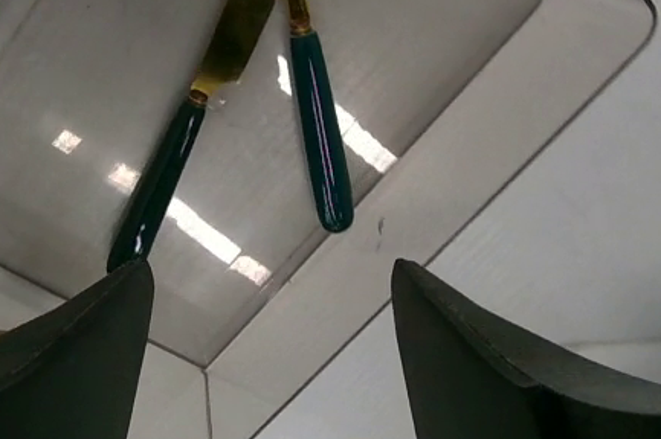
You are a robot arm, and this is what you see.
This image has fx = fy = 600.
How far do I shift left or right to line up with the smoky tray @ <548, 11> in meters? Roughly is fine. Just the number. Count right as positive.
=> 0.11
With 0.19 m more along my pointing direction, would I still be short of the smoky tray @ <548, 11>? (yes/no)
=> No
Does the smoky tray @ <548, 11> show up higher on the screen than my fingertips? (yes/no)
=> Yes
